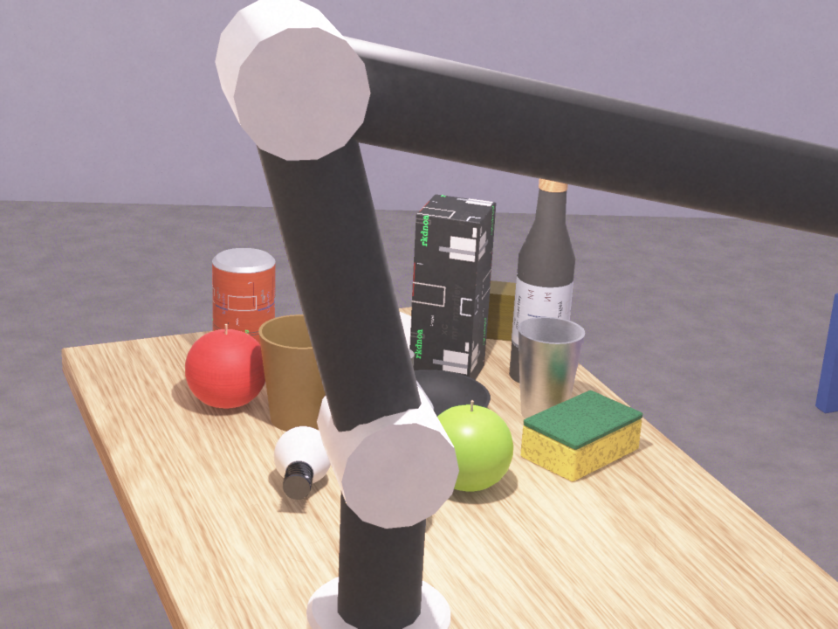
Which sits closer to the camera, the can seen at x=243, y=290 or the spot at pixel x=298, y=71, in this frame?
=> The spot at pixel x=298, y=71
Which sits closer to the camera, the box seen at x=451, y=284 or the bulb seen at x=300, y=460, in this frame?
=> The bulb
Which sits closer to the camera, the spot at pixel x=353, y=551 or the spot at pixel x=233, y=292, in this frame?
=> The spot at pixel x=353, y=551
Which sits closer to the camera, the sponge seen at x=580, y=435 or the spot at pixel x=356, y=96, in this frame?
=> The spot at pixel x=356, y=96
